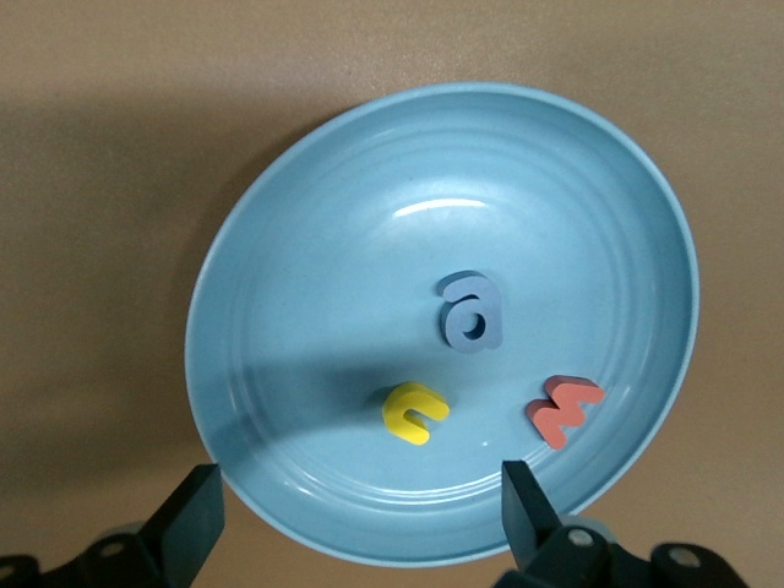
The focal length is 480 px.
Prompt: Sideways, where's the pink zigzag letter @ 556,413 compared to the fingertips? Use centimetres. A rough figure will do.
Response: 8 right

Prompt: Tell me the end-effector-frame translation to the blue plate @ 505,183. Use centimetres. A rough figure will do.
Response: 5 right, 10 up, 3 forward

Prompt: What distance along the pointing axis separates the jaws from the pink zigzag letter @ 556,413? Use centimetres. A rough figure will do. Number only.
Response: 5

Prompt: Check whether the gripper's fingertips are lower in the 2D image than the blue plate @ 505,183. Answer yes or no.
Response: yes

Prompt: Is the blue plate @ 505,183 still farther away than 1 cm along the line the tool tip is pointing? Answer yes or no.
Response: yes

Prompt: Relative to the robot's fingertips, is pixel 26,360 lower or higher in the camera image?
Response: higher

